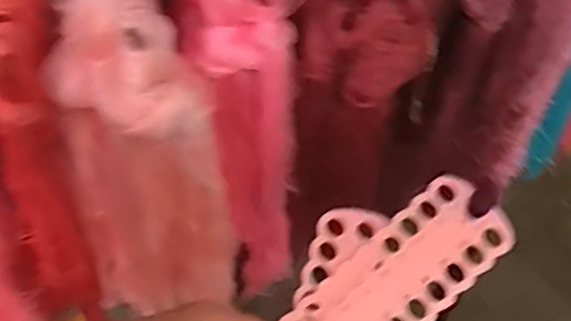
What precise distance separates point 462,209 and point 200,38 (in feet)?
0.849

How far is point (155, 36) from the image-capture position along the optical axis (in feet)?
1.549

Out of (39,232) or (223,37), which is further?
(39,232)

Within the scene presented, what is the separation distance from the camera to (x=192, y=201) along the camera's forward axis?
606 mm

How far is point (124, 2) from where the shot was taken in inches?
18.49

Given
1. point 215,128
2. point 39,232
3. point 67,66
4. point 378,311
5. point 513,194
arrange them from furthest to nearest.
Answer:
point 513,194
point 39,232
point 215,128
point 67,66
point 378,311

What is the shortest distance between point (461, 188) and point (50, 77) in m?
0.354

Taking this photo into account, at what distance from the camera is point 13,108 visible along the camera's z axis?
501 millimetres

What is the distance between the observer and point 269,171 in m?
0.641

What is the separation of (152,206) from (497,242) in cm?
33.4

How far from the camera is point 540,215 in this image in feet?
5.354

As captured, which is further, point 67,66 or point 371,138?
point 371,138

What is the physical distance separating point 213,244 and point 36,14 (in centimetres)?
29.8

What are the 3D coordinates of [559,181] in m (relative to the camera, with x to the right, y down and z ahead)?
(0.679, 0.048, 1.610)

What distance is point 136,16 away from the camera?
46.9cm

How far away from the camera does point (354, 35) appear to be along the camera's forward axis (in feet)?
1.694

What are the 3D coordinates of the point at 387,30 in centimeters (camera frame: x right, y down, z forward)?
(8.5, -11.0, 52.0)

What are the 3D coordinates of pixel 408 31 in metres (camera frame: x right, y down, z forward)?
(0.103, -0.110, 0.529)

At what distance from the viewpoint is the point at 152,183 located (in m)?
0.577

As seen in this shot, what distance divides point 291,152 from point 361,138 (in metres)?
0.076

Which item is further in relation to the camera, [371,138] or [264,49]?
[371,138]

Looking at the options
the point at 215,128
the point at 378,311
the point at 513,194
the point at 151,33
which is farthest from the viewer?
the point at 513,194

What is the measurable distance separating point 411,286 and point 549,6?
1.339 ft
